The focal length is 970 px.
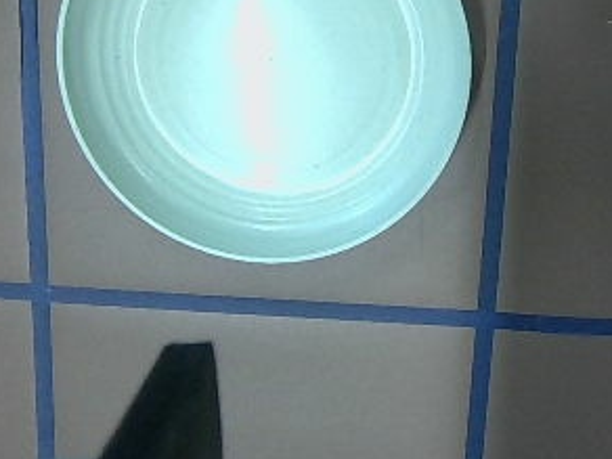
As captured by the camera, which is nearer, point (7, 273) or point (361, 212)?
point (361, 212)

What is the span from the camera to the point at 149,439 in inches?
4.85

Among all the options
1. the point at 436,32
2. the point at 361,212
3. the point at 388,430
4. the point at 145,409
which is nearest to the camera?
the point at 145,409

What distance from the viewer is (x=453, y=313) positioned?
51.7 cm

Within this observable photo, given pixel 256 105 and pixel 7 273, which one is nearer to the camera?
pixel 256 105

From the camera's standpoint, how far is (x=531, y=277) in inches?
19.88

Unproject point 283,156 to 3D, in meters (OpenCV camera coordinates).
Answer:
(-0.011, -0.038, 0.502)

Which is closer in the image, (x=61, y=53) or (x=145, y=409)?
(x=145, y=409)

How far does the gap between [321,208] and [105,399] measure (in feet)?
0.536

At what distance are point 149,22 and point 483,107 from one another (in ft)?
0.567

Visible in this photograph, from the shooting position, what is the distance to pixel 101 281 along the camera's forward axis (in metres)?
0.540

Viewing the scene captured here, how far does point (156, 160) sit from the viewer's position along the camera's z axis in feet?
1.672

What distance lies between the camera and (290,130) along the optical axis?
49.8cm

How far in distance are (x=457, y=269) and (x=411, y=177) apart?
57 millimetres

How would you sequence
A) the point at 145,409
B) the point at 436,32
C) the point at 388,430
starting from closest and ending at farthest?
the point at 145,409 → the point at 436,32 → the point at 388,430

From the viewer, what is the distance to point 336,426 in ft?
1.788

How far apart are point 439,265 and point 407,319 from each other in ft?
0.114

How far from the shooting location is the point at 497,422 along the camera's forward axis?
1.741ft

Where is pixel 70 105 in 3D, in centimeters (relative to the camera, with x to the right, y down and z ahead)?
(-11.6, -6.2, 49.7)

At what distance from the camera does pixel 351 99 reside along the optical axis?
1.602 feet

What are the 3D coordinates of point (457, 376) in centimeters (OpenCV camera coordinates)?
(8.2, 7.9, 52.7)

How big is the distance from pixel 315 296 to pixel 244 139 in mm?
93
